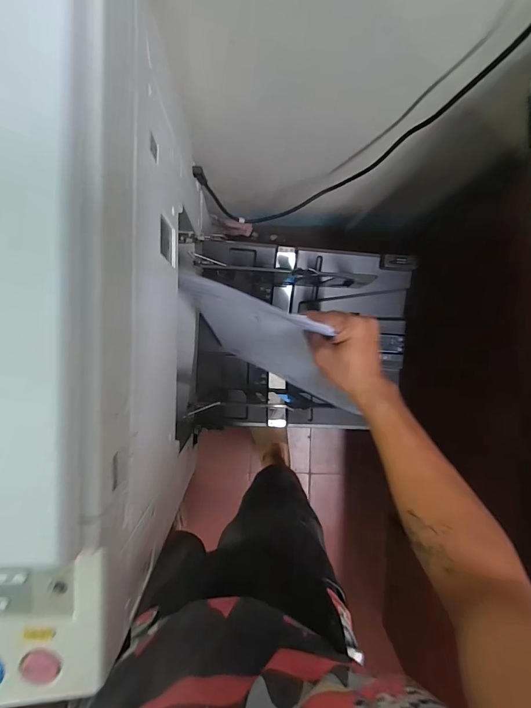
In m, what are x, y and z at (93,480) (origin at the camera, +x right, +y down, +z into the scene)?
(-0.117, 0.086, 0.253)

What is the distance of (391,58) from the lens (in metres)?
0.544

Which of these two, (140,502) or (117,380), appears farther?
(140,502)

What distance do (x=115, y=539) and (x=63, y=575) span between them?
0.129 feet

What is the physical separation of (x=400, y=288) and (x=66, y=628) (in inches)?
31.46

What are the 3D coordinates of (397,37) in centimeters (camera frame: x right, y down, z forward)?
(18.5, -44.3, 52.2)

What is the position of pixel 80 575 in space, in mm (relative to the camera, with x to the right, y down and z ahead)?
(-134, 161, 271)

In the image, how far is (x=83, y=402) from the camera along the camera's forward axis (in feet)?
0.809

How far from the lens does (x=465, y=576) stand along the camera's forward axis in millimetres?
314

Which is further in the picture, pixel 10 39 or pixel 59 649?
pixel 59 649

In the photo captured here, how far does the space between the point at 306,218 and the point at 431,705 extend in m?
1.138

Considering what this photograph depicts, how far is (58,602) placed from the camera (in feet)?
0.907

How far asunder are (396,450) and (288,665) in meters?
0.209

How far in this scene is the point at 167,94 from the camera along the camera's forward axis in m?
0.429

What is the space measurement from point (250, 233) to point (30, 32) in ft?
3.258

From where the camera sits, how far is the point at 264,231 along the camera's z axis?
4.008 feet

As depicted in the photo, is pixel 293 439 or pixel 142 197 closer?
pixel 142 197

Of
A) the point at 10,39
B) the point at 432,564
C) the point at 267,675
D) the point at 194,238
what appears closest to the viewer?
the point at 10,39

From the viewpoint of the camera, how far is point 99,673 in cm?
28.3

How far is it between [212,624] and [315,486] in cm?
96.6

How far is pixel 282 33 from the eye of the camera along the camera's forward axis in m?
0.548

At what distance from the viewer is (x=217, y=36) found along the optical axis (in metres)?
0.547

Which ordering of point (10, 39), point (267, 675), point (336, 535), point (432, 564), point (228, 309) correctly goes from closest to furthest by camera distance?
point (10, 39), point (267, 675), point (432, 564), point (228, 309), point (336, 535)
